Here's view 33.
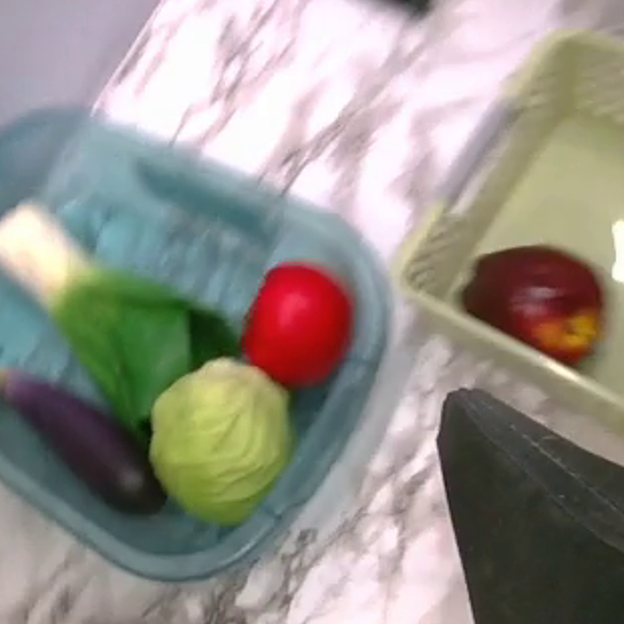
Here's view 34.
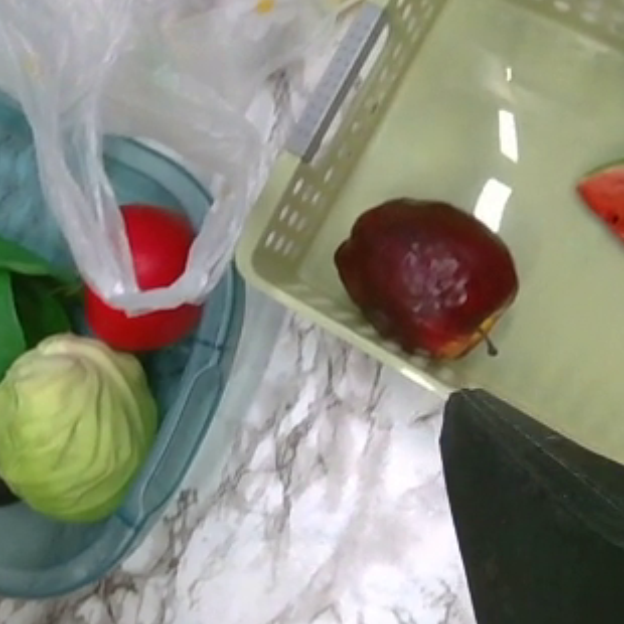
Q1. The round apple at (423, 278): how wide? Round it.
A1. roughly 8 cm

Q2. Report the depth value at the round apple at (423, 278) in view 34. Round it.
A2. roughly 37 cm

